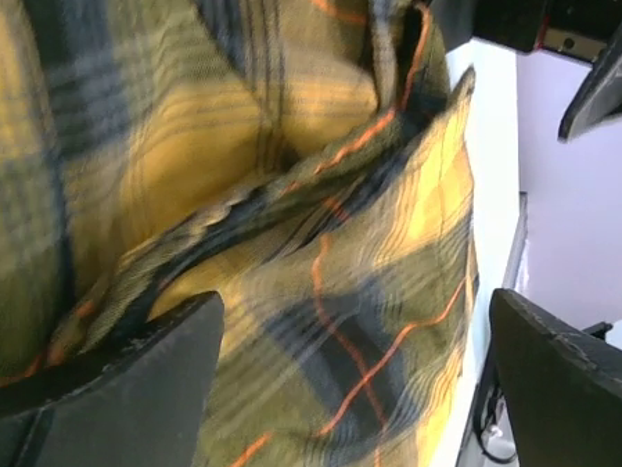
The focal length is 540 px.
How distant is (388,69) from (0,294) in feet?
0.401

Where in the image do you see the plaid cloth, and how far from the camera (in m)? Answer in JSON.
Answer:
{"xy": [311, 316], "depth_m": 0.183}

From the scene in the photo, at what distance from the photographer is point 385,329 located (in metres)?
0.216

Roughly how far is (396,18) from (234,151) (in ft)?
0.258

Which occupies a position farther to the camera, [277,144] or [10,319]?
[277,144]

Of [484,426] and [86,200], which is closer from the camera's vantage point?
[86,200]

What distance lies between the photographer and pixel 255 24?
13.9cm

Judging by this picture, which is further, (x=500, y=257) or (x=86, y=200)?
(x=500, y=257)

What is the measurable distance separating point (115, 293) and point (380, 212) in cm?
9.5

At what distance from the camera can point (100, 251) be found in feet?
0.380

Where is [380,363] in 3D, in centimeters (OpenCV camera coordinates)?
(2.8, 5.0, 21.2)

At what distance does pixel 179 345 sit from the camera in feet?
0.400

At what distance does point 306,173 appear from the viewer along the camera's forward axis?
154mm

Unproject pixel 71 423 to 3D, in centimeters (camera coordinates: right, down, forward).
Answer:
(-3.3, 2.6, 7.9)

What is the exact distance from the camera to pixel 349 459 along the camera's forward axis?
0.670 feet

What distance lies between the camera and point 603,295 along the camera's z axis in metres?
0.865

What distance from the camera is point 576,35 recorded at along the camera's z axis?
0.278m

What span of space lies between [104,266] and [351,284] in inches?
3.75
